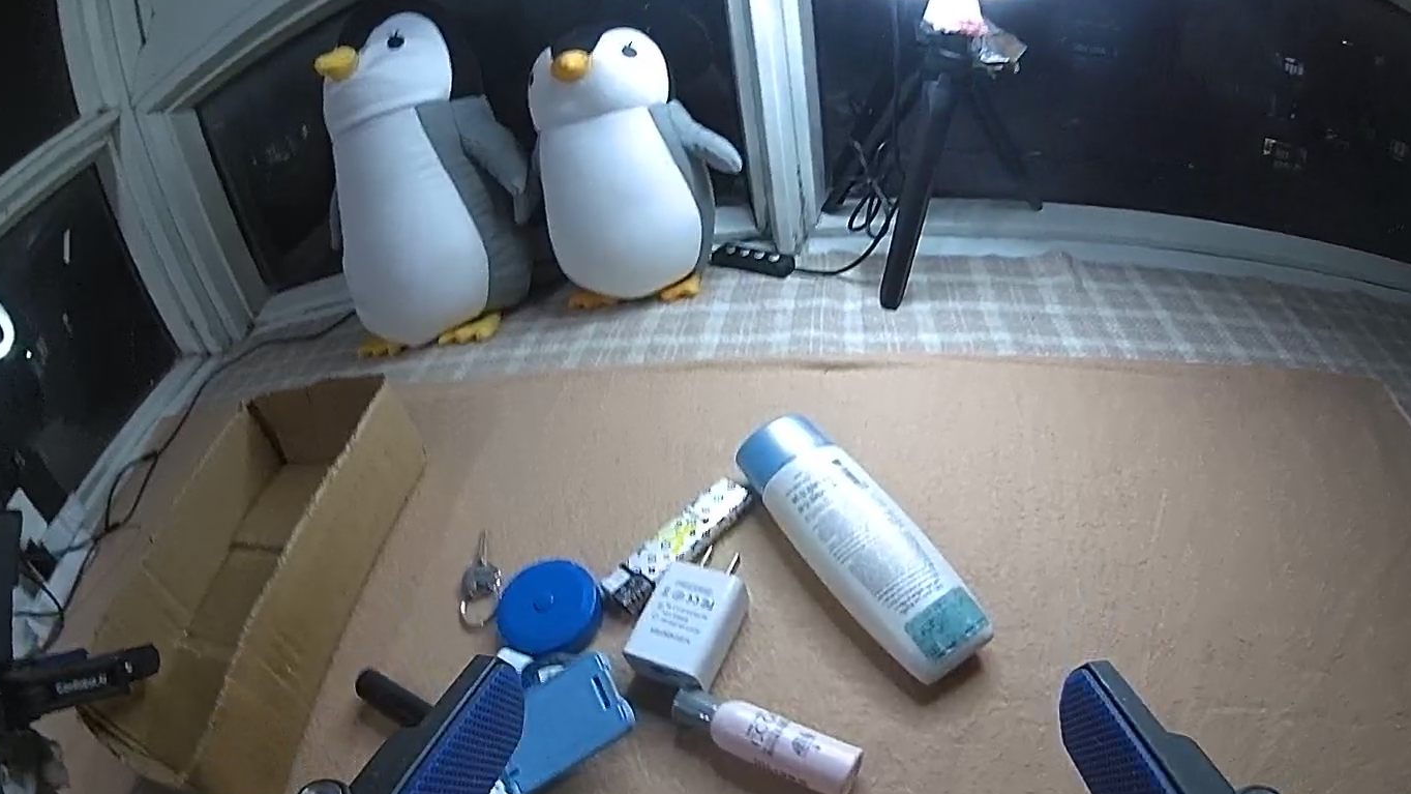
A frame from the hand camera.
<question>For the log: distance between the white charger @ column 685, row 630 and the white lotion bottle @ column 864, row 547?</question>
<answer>Approx. 7.9 cm</answer>
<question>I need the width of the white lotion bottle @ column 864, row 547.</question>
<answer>Approx. 4.5 cm</answer>
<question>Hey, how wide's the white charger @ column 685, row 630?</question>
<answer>Approx. 3.7 cm</answer>
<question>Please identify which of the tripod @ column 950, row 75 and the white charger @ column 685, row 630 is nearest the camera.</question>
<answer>The white charger</answer>
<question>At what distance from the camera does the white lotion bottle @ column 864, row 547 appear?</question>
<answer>Approx. 25.7 cm</answer>
